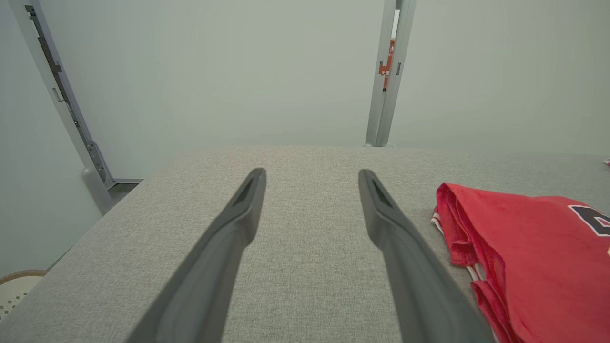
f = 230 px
Not the pixel distance, the real one: how far is the spot at pixel <304, 317> from the spot at pixel <315, 255>?

About 0.061 m.

In terms of distance from the camera, does the spot at pixel <304, 317> exceed the spot at pixel <346, 198>?

No.

Are the camera and the spot at pixel <344, 253> separated by more than 0.16 m?

Yes.

Quick one: depth of the spot at pixel <315, 255>?

About 0.242 m.

